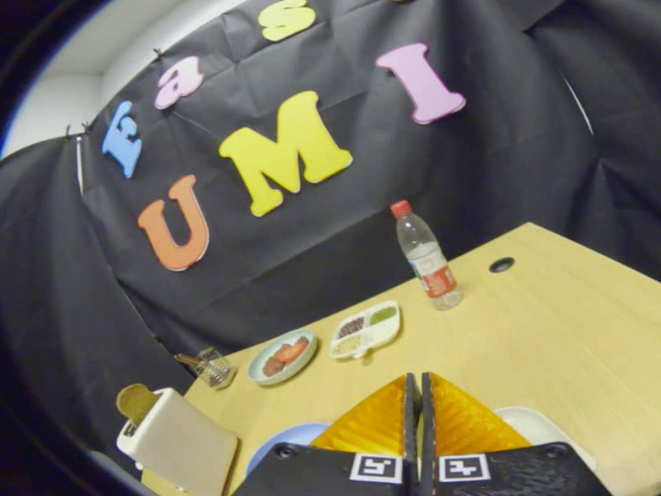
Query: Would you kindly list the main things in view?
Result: Gripper, table, toaster, bottle, dishes, food, colourful letters, black backdrop
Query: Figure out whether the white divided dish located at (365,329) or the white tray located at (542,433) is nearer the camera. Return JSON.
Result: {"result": "white tray"}
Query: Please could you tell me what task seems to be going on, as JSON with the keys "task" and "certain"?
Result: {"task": "handling food or dishes on a table, possibly preparing a meal", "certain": false}
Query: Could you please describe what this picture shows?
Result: A gripper with orange fingers is held over a light wooden table with a toaster, dishes of food and a plastic bottle, in front of a black cloth backdrop with colourful letters.
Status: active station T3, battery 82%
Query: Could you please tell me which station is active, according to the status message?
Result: The active station is T3.
